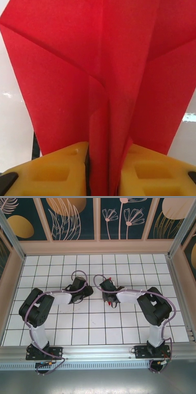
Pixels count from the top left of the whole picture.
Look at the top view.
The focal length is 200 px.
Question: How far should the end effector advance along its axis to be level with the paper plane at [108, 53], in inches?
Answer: 0.8

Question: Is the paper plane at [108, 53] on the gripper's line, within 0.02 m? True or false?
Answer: false

